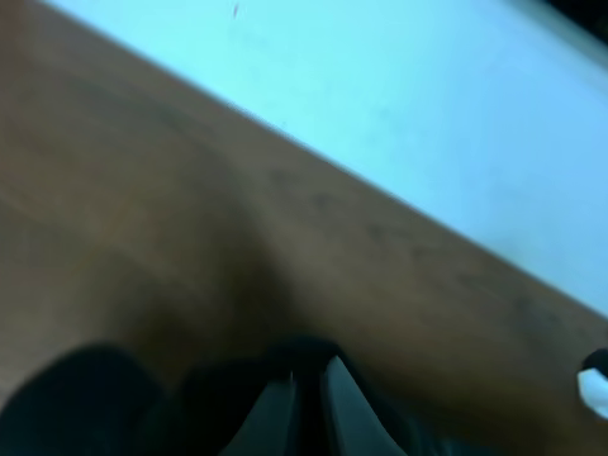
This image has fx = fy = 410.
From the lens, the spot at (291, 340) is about 56.9 cm away.
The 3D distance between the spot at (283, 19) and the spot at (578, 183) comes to 53.4 cm.
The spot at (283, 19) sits 60.6 cm from the camera.
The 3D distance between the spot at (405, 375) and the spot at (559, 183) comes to 40.3 cm.
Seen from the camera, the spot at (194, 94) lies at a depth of 72.7 cm.
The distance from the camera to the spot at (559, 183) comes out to 66.7 cm.
